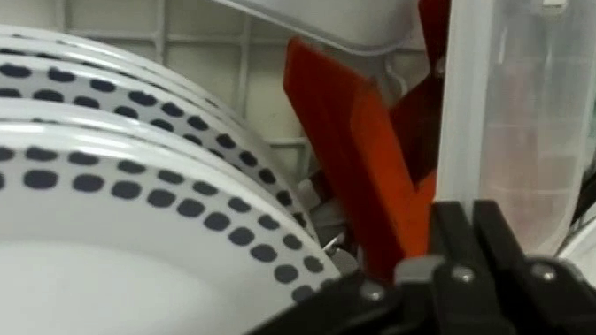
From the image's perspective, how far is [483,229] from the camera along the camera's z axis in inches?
5.77

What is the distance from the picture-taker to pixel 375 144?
22.5cm

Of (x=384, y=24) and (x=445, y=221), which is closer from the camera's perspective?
(x=445, y=221)

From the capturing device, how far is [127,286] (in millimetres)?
205

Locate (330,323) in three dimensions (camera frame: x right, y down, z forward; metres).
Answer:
(0.006, 0.026, 0.109)

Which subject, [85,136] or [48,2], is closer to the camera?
[85,136]

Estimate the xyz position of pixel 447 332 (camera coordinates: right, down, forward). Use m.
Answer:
(0.023, 0.026, 0.099)

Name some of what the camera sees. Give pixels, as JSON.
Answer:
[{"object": "clear lid", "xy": [533, 57]}]

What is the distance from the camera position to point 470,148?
0.165 metres

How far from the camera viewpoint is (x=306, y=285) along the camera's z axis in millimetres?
225

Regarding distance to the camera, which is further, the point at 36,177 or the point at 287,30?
the point at 287,30

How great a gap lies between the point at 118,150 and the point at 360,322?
3.93 inches

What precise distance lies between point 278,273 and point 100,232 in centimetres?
6.0

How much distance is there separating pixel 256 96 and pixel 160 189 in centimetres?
8.9

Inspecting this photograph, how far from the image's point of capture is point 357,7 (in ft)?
0.738

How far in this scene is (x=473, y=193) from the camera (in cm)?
16.6

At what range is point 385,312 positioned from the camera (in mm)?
115

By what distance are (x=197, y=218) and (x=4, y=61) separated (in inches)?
2.81
